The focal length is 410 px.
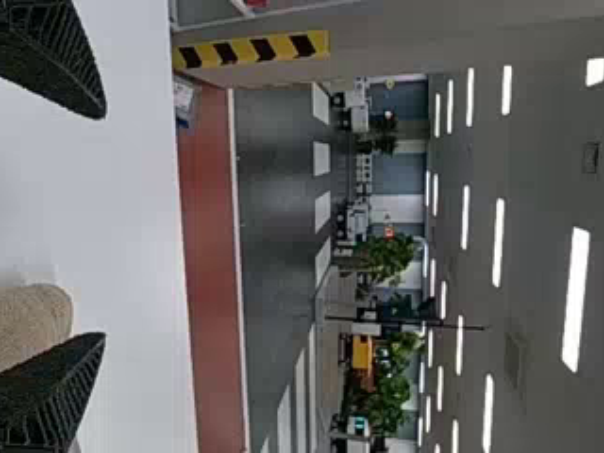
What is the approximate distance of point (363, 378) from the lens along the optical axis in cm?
988.2

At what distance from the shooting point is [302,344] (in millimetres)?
5641

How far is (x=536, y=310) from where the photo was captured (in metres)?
4.641

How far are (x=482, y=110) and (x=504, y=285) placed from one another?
309.5cm

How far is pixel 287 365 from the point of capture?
189.49 inches

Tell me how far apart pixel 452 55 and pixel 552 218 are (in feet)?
9.553

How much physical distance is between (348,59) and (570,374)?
3528 mm

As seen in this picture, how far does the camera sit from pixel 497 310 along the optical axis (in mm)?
6185

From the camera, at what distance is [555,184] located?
420.5cm

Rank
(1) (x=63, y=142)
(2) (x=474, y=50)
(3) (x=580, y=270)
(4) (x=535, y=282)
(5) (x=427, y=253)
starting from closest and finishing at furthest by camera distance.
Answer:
(1) (x=63, y=142) → (2) (x=474, y=50) → (3) (x=580, y=270) → (4) (x=535, y=282) → (5) (x=427, y=253)

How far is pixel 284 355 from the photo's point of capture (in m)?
4.624

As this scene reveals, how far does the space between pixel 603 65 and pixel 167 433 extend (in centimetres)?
406.9

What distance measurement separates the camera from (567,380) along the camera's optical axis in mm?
3904

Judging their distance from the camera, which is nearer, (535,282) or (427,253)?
(535,282)

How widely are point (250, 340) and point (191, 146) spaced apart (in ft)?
6.084

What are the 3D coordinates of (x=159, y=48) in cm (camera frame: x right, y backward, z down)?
(-15.2, -42.2, -19.0)

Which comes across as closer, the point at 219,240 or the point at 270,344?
the point at 219,240

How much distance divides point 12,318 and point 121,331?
6.54 inches

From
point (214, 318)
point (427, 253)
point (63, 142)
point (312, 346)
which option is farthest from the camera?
point (427, 253)

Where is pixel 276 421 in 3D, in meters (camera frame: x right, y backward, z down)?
(-0.275, -4.309, 2.069)

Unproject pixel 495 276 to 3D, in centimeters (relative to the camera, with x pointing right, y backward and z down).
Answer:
(277.0, -609.6, 72.1)

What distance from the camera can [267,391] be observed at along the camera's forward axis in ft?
13.036

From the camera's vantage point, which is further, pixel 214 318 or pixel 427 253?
pixel 427 253
